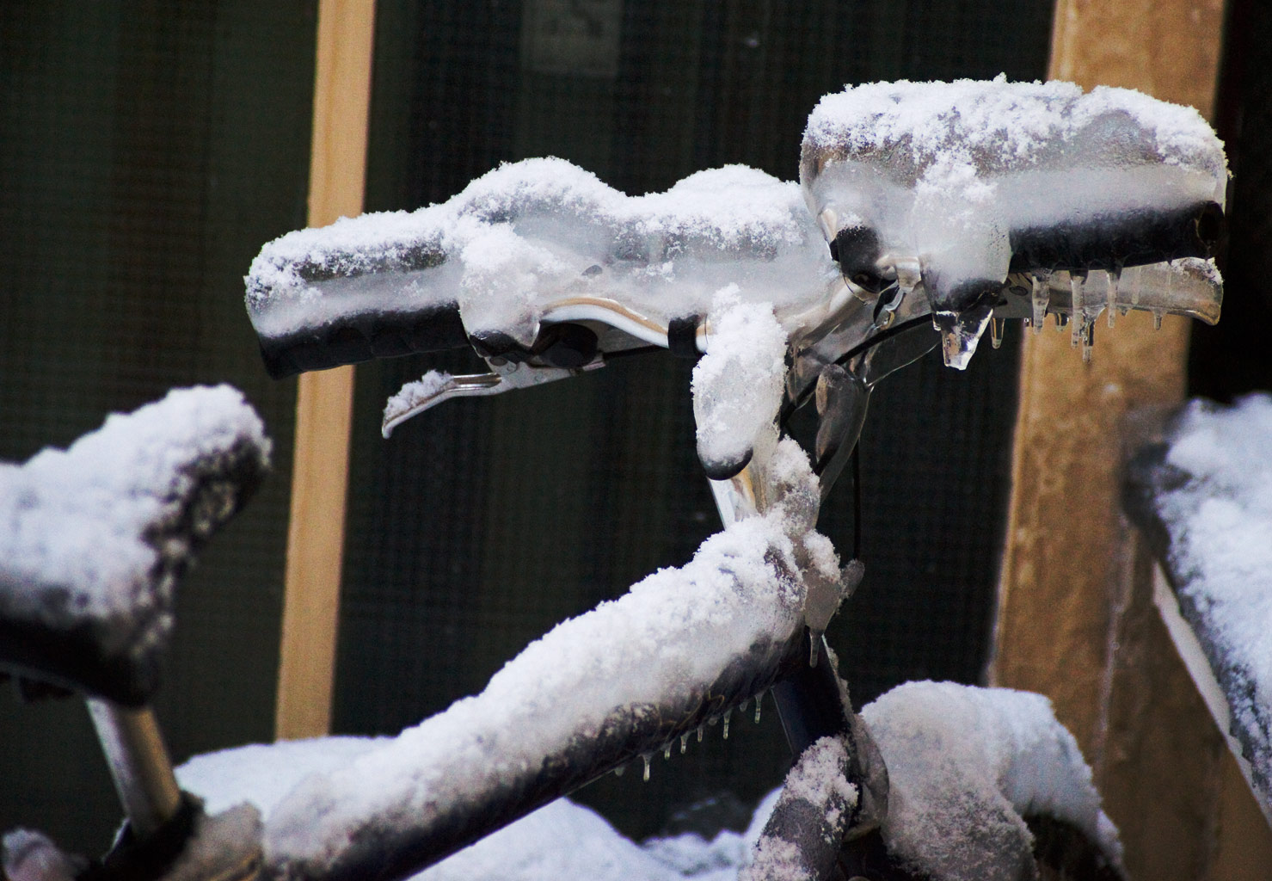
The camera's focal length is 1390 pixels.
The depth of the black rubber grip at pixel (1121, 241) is 628 mm.
